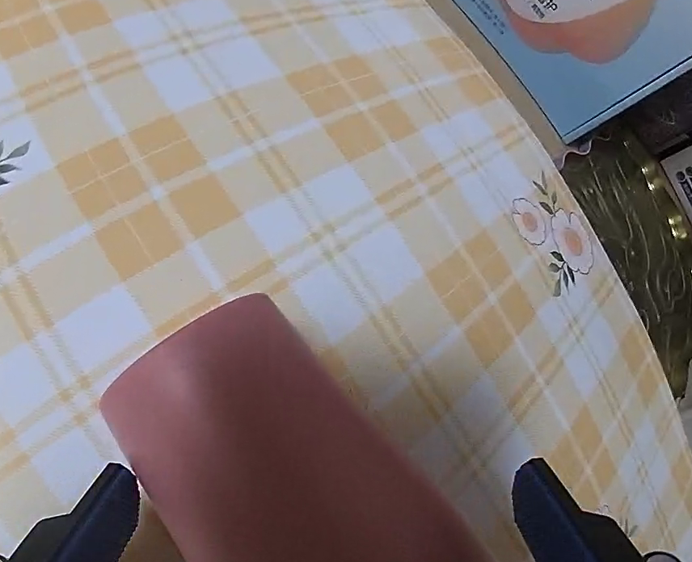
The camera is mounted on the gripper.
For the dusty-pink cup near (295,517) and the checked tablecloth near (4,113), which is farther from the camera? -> The checked tablecloth is farther.
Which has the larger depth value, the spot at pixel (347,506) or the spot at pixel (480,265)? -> The spot at pixel (480,265), by depth.
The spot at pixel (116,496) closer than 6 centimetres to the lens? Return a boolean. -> false
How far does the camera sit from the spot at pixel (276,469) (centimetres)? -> About 9.3 centimetres from the camera.
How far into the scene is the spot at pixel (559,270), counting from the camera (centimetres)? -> The camera is 25.2 centimetres from the spot at pixel (559,270).
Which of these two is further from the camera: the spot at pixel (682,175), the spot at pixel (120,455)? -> The spot at pixel (682,175) is further.
